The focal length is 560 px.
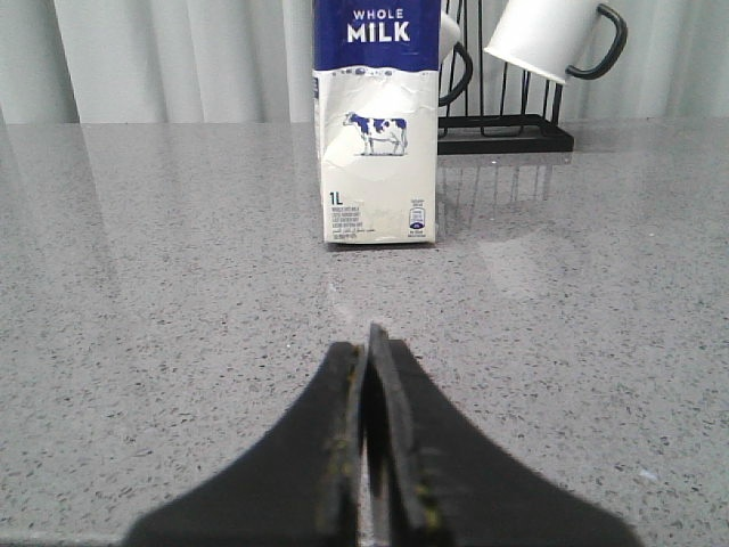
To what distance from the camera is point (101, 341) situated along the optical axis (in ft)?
0.921

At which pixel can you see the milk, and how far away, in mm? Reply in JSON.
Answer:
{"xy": [376, 120], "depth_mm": 336}

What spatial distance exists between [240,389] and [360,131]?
170 millimetres

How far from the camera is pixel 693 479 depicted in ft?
0.635

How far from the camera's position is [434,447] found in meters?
0.075

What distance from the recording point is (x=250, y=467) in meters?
0.070

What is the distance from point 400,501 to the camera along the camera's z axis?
0.070m

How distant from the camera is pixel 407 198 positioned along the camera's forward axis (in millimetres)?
355

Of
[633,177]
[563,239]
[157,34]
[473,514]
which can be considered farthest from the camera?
[157,34]

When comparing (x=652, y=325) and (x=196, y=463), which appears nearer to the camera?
(x=196, y=463)

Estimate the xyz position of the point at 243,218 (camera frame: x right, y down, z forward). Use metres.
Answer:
(-0.095, -0.023, 0.435)

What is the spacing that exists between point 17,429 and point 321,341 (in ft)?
0.428

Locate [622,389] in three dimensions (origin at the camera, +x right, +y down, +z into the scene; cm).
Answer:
(10.9, 6.0, 23.8)

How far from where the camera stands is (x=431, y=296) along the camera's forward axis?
0.314 m

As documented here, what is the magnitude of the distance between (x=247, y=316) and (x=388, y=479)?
8.91 inches

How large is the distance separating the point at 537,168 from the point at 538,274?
9.03 inches

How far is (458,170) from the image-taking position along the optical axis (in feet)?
1.773

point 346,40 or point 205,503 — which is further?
point 346,40
